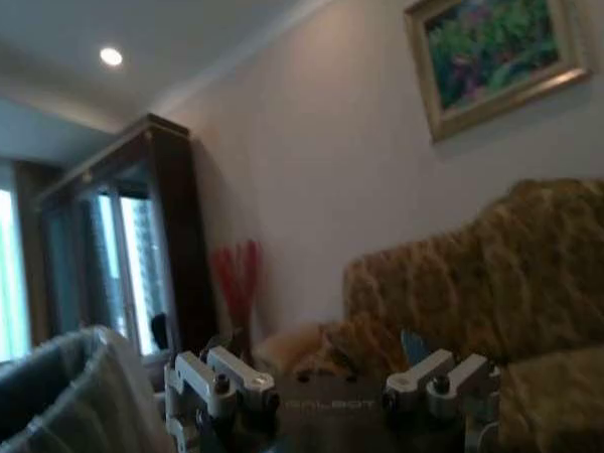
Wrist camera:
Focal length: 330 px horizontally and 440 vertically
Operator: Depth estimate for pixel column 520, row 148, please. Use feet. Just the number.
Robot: 5.9
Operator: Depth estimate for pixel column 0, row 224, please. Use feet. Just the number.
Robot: 9.6
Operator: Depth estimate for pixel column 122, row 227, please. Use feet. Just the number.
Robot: 8.4
